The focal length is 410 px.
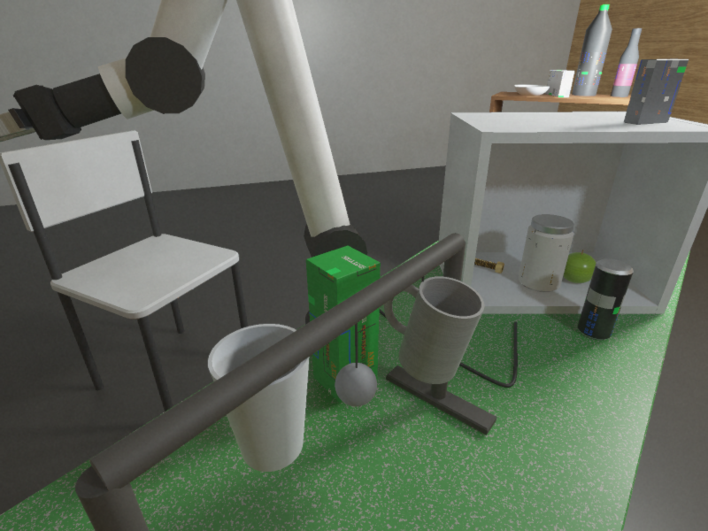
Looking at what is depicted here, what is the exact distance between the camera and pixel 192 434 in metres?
0.235

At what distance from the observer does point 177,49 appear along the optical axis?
1.547ft

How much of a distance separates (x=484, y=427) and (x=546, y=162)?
61.1 cm

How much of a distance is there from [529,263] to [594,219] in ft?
0.882

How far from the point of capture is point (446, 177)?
88.1cm

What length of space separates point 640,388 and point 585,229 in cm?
45.3

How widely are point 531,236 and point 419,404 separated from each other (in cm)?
41.1

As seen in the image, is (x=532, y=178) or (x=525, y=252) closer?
(x=525, y=252)

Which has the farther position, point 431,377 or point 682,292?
point 682,292

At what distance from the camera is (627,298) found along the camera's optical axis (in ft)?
2.592

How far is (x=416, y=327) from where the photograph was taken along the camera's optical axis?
0.423 meters

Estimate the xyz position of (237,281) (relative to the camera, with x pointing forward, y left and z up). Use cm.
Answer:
(147.2, 41.9, -5.9)

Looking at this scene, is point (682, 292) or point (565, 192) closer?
point (565, 192)

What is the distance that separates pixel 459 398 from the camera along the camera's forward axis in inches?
22.41

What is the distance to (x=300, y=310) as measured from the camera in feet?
6.392

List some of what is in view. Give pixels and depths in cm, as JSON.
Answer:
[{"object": "cup", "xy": [272, 408], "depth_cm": 29.4}, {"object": "bolt", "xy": [490, 265], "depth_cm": 88.6}, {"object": "box", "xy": [655, 90], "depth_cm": 66.3}, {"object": "can", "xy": [604, 298], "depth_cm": 66.5}]

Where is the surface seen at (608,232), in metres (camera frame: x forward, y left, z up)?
(0.918, -0.572, 0.075)

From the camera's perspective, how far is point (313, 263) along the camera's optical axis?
522mm
